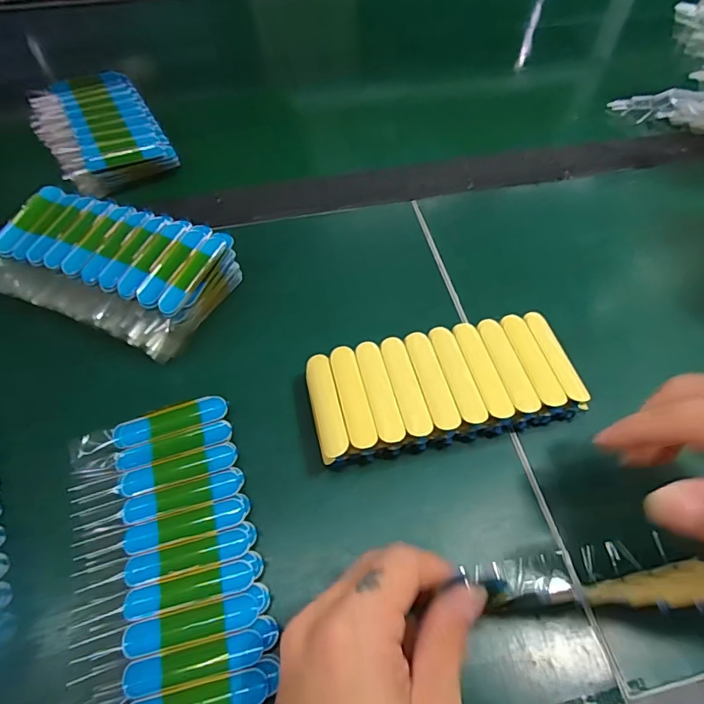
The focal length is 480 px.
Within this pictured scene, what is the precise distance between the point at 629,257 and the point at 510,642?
0.290 m

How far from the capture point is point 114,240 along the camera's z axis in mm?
324

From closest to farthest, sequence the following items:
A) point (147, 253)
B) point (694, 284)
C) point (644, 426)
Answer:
point (644, 426)
point (147, 253)
point (694, 284)

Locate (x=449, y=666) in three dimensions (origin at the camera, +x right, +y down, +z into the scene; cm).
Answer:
(3.7, 11.9, 18.2)

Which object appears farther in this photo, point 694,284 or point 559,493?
point 694,284

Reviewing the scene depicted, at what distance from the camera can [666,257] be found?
1.209ft

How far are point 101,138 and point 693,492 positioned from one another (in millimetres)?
470

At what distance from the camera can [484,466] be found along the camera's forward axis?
0.277 m

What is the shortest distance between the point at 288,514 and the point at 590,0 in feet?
5.471

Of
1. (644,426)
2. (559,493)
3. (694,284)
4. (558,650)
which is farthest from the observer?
(694,284)

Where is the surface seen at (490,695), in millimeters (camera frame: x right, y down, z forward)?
(63, 157, 220)

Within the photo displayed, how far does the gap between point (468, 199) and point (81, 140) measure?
330 millimetres

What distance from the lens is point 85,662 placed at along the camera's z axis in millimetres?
225

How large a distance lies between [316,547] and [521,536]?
109 millimetres

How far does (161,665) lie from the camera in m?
0.222

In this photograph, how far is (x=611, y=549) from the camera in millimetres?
254

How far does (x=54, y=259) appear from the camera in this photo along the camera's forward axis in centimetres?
31.8

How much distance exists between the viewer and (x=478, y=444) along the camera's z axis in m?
0.282

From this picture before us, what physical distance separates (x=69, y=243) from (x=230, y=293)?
0.364 ft

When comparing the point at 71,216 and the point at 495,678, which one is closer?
the point at 495,678

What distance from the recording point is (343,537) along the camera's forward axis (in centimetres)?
26.1

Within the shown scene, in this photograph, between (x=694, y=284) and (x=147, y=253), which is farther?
(x=694, y=284)

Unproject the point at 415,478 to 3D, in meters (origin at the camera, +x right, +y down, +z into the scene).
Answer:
(0.036, 0.072, 0.274)
